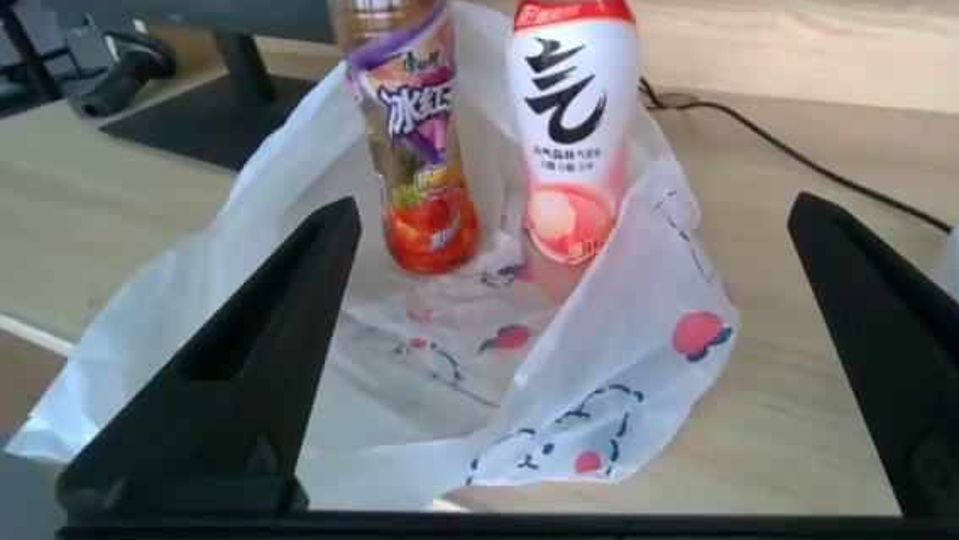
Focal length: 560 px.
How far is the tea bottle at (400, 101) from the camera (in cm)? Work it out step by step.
Physical size ≈ 5.1 cm
Opposite edges: (362, 111), (453, 88)
Apparent size = √((453 - 362)² + (111 - 88)²) = 94 px
Distance from the camera = focal length × physical size / apparent size = 560 × 5.1 / 94 = 30.4 cm
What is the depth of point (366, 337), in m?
0.32
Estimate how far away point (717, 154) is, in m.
0.48
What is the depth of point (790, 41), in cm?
54.7
